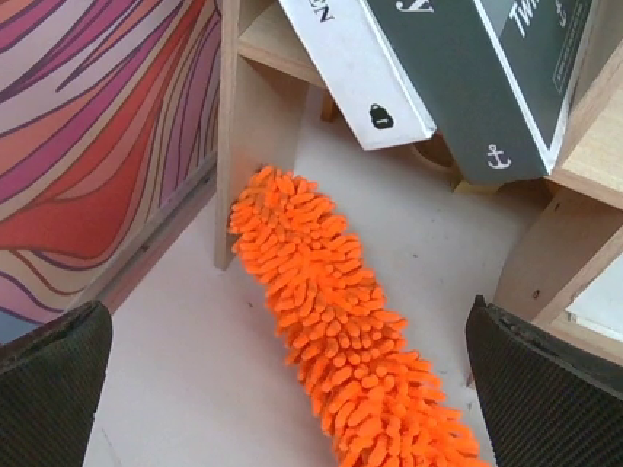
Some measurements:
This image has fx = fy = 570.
How far is pixel (585, 300) from where the picture was taken?
=> 396mm.
So how far away from us is pixel (562, 85) in this picture?
=> 279mm.
Is it the case that pixel (203, 74) is closer to the camera than pixel (328, 243)?
=> Nope.
If you stretched a string from pixel (328, 243) straight to pixel (60, 246), how long would it be?
=> 234mm.
Next, the distance between pixel (47, 111) and pixel (203, 74).
=> 207mm.
How far apart, point to point, are pixel (585, 300) and pixel (562, 85)?
=> 179mm.
How much distance separates the camera from pixel (47, 111)?
=> 398mm.
Judge whether pixel (549, 57) lies more than 660mm away from the camera.
=> Nope.
